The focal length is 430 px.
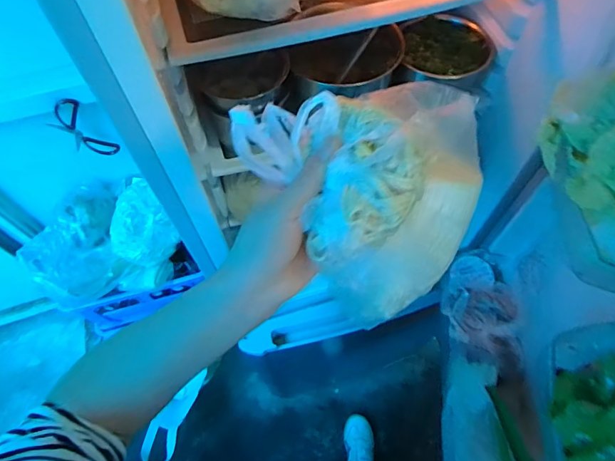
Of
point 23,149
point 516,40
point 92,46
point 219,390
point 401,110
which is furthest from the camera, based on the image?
point 219,390

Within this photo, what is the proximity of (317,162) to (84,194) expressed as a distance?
1.019 metres

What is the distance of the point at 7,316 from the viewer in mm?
1533

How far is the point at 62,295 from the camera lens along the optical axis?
1019mm

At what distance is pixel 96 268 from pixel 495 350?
0.916 metres

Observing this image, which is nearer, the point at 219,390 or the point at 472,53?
the point at 472,53

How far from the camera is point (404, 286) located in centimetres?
34.9

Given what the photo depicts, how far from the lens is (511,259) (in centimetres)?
69.3

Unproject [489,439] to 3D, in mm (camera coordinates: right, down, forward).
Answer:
(226, 260, 534)

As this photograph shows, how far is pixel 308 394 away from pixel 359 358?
0.197 m

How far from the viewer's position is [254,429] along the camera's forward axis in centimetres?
134.4

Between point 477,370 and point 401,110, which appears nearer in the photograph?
point 401,110

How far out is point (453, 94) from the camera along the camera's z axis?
1.150 ft

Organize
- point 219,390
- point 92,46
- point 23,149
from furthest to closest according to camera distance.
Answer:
point 219,390 > point 23,149 > point 92,46

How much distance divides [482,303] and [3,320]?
163.0cm

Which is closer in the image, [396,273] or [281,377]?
[396,273]

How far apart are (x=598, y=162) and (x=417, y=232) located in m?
0.144

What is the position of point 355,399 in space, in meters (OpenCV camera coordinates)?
(0.154, 0.543, 1.378)

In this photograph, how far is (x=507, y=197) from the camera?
0.672 metres

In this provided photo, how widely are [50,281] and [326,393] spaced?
861mm

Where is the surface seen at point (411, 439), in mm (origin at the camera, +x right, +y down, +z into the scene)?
(323, 650, 1334)

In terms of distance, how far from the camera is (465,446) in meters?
0.561

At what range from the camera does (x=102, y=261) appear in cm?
107.2
